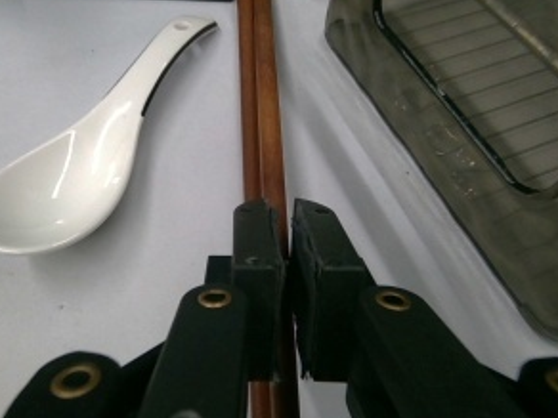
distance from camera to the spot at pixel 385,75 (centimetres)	15.2
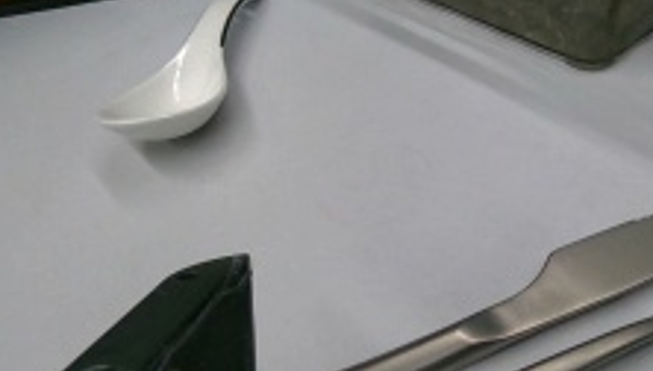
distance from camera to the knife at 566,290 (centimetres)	15.8
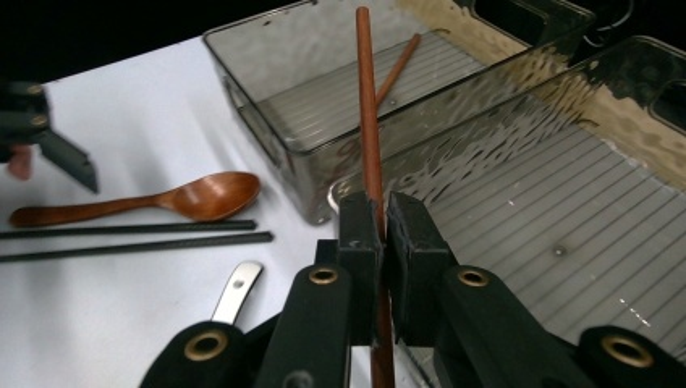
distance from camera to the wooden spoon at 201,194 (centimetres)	25.5
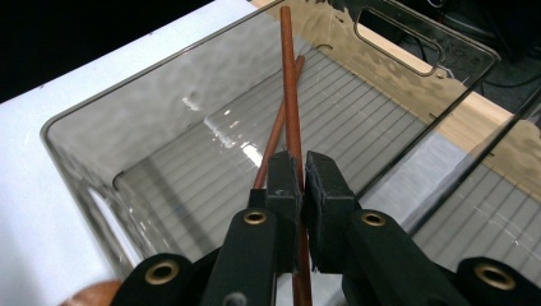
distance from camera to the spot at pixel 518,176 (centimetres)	21.7
